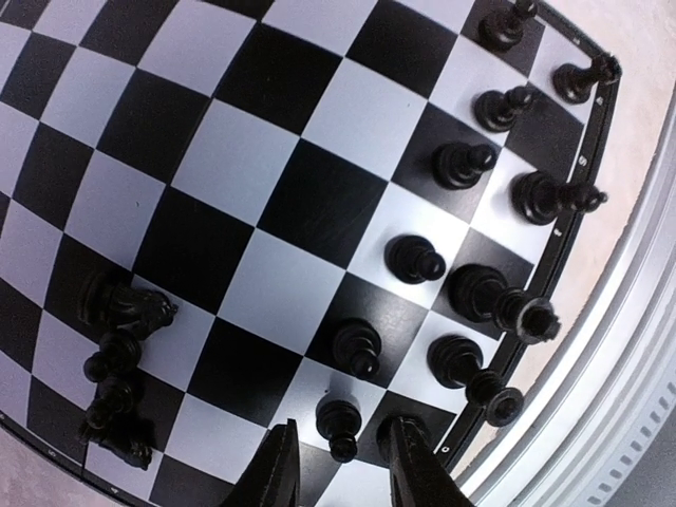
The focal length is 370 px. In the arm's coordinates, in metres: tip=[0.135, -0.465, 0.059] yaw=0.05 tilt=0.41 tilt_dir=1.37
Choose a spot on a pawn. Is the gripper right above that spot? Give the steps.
Pawn: pixel (340, 428)
Where the gripper would land: (335, 400)
Error right in the picture ≈ 0.001 m
Error up in the picture ≈ -0.008 m
Picture right, in the arm's axes = (cos(yaw), sin(yaw)) = (cos(0.05), sin(0.05)) = (0.999, 0.050)
Picture up, in the arm's axes = (-sin(yaw), cos(yaw)) = (-0.050, 0.999)
Move = error right × picture right + error up × picture up = 0.001 × (0.999, 0.050) + (-0.008) × (-0.050, 0.999) = (0.001, -0.008) m
Goal = tip + move = (0.135, -0.465) + (0.001, -0.008) = (0.136, -0.473) m
Distance to move = √(0.001² + (-0.008)²) = 0.008 m
Lined up (within 0.02 m)? 0.008 < 0.02, so yes
